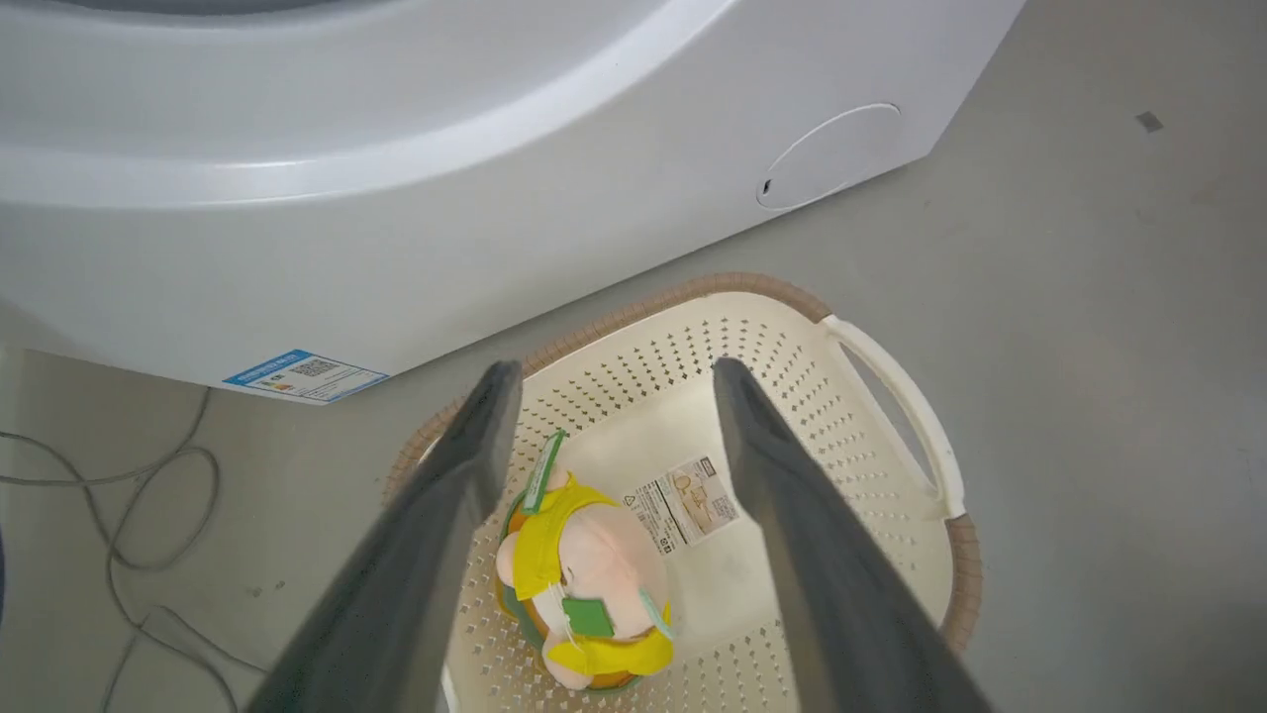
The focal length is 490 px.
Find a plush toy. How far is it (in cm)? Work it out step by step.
Position in the image: (582, 575)
Opposite edges: (524, 494), (647, 674)
Span in pixels = √((647 − 524)² + (674 − 494)²) = 218 px
True span ≈ 13.2 cm
Distance = focal length × true span ÷ span in pixels = 490 × 13.2 ÷ 218 = 29.7 cm
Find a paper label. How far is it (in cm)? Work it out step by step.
Position in the image: (684, 508)
Opposite edges: (663, 476), (700, 541)
Span in pixels = √((700 − 663)² + (541 − 476)²) = 75 px
True span ≈ 5.8 cm
Distance = focal length × true span ÷ span in pixels = 490 × 5.8 ÷ 75 = 37.9 cm
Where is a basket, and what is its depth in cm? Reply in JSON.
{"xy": [622, 417], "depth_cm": 41.1}
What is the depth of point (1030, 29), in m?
0.461
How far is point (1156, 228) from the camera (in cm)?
38.8
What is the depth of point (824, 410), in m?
0.274
